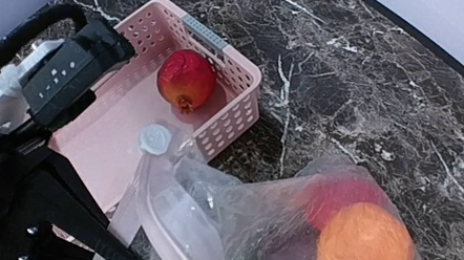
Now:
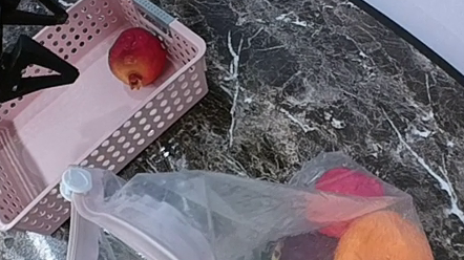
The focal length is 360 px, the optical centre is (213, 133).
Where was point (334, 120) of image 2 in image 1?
[384, 151]
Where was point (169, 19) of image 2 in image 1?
[222, 44]
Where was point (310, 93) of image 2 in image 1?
[360, 123]
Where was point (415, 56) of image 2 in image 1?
[463, 86]
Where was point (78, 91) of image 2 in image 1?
[123, 111]
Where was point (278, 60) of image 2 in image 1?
[329, 87]
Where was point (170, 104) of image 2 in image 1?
[222, 132]
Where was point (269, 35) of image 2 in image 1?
[320, 60]
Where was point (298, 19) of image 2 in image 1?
[349, 44]
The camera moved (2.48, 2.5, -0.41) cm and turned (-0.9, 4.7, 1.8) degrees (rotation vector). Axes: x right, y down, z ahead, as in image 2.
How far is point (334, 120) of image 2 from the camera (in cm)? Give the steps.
Match in image 1: (384, 151)
Lens distortion: too large to triangulate
Depth ≈ 39.9 cm
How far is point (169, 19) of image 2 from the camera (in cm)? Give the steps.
Match in image 1: (222, 44)
Lens distortion: too large to triangulate
Depth ≈ 39.4 cm
